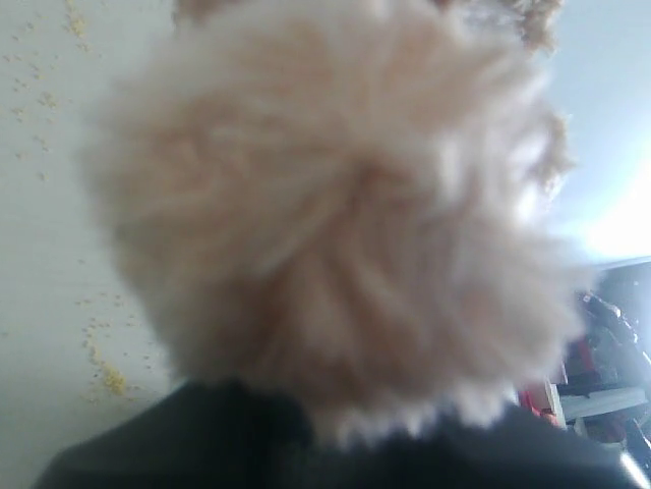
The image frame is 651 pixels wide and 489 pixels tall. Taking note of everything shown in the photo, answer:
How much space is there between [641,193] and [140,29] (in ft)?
4.417

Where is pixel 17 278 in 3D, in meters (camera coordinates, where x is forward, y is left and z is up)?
(0.214, 0.130, -0.024)

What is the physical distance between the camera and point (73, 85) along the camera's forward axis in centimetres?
26.5

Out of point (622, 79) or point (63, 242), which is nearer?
point (63, 242)

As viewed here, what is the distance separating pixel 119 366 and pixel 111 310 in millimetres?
28

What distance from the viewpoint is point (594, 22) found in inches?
29.15

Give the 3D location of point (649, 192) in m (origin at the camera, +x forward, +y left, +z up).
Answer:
(1.290, -0.831, 0.076)

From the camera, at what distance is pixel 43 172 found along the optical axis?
0.237m

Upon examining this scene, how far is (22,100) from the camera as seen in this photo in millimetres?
237

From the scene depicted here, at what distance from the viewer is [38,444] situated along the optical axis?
0.670 ft

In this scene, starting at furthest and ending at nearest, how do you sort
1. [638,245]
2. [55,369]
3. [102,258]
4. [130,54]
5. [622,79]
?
[638,245] > [622,79] > [130,54] > [102,258] > [55,369]

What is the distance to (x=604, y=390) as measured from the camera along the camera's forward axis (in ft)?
10.222

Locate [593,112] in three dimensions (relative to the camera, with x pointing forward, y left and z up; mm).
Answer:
(938, -501, 202)

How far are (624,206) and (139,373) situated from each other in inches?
57.06

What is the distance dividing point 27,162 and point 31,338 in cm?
7.9

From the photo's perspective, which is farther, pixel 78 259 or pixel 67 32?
pixel 67 32

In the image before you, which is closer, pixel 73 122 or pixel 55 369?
pixel 55 369

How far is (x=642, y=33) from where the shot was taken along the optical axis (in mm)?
753

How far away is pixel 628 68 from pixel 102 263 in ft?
2.878

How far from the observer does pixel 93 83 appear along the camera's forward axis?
0.909 feet

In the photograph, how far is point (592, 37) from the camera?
767mm

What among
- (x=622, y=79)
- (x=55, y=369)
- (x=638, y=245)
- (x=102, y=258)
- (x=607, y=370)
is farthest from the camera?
(x=607, y=370)

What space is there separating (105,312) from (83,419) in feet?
0.161
